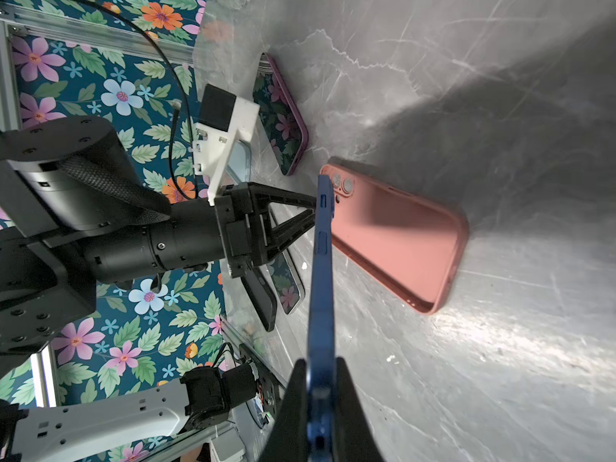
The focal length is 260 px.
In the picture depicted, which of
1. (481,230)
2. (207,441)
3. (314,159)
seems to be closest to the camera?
(481,230)

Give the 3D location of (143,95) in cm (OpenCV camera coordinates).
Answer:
(-46.5, -36.0, 74.3)

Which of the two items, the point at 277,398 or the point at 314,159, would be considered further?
the point at 277,398

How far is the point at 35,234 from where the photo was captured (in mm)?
168

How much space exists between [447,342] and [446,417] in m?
0.056

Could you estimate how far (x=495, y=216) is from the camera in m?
0.146

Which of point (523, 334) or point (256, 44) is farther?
point (256, 44)

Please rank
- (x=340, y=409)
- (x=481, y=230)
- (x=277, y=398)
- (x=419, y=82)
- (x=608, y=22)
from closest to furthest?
1. (x=340, y=409)
2. (x=608, y=22)
3. (x=481, y=230)
4. (x=419, y=82)
5. (x=277, y=398)

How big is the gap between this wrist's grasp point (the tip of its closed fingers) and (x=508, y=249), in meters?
0.127

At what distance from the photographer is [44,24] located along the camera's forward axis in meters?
0.615

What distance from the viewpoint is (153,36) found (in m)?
0.705

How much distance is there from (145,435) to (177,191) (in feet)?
1.880

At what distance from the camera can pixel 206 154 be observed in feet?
0.737

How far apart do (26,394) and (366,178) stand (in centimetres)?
88.3

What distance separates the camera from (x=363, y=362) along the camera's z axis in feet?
0.864

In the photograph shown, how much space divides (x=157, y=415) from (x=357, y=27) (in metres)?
0.535

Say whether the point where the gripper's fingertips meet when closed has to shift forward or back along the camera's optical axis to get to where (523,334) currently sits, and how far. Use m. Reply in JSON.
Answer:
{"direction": "forward", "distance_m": 0.047}

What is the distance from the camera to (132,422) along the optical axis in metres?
0.386

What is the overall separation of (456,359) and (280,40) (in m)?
0.366

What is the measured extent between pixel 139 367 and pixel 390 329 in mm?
778

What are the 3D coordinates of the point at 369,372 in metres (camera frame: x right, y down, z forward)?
(0.061, 0.130, 0.258)

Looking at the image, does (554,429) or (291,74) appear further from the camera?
(291,74)

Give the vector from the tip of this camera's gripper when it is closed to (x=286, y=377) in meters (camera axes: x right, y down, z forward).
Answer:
(-0.037, 0.182, 0.349)

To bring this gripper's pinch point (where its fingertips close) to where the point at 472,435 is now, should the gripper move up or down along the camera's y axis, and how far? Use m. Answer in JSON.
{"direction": "down", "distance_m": 0.082}

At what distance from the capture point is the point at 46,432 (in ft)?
1.114

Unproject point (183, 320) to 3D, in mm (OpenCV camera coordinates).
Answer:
(-365, 248, 789)

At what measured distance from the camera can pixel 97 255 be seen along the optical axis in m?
0.200
